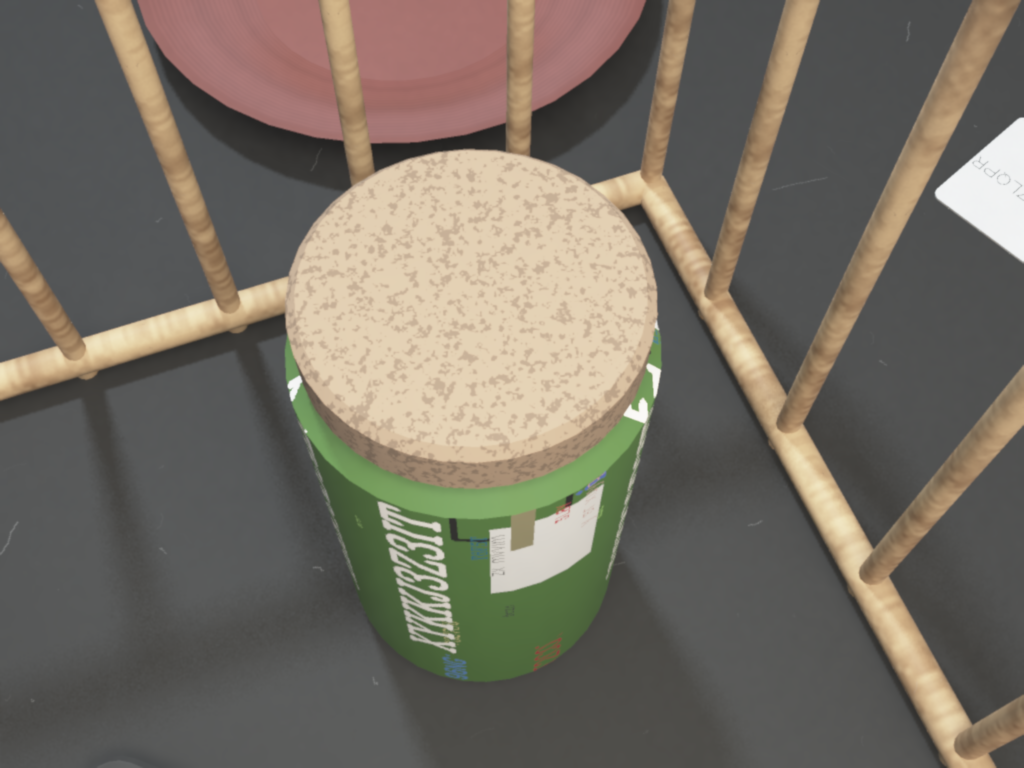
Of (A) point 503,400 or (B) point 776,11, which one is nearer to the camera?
(A) point 503,400

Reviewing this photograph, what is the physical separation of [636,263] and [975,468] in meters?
0.10

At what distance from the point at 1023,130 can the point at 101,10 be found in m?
0.32

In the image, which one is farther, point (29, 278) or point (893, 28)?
point (893, 28)

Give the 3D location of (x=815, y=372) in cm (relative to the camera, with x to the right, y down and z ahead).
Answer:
(8.2, -0.3, 30.8)

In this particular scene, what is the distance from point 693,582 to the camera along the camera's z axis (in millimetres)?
330

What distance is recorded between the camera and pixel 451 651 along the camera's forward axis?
0.29 m

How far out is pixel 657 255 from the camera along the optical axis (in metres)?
0.39

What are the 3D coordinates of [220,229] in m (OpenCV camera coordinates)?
(-0.100, -0.053, 0.390)

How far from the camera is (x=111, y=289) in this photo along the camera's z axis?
0.38 m

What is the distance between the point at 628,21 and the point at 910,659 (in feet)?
0.79

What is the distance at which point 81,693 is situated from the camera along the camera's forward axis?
1.029 ft

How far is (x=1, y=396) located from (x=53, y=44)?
0.16 meters

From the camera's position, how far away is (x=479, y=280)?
0.683 ft

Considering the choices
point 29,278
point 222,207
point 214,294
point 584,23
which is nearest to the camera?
point 29,278

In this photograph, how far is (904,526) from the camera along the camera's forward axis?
28.4 centimetres

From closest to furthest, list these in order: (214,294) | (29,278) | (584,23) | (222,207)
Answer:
(29,278)
(214,294)
(222,207)
(584,23)

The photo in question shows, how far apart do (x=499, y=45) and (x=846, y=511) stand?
21.6 cm

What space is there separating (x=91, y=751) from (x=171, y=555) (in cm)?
5.7

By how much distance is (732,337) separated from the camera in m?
0.36

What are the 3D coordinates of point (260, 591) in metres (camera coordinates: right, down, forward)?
(-0.072, 0.060, 0.328)

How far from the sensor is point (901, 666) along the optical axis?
30.9 centimetres
